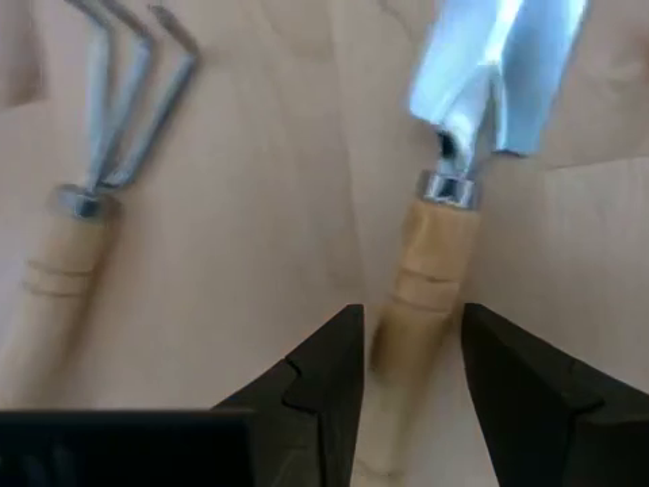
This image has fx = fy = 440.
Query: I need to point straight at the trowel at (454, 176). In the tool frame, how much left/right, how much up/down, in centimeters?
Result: right by 1.0 centimeters, then up by 3.5 centimeters
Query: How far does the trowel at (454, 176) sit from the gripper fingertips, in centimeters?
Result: 3.7 centimeters
